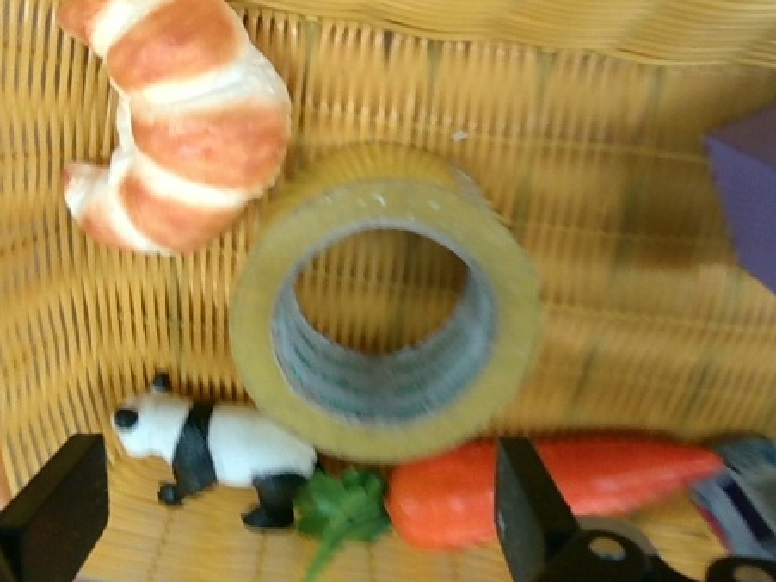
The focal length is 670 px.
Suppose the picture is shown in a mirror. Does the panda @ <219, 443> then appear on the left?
No.

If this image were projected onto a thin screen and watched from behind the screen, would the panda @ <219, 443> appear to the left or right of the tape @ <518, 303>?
Right.

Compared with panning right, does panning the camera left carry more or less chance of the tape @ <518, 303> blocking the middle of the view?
Less.

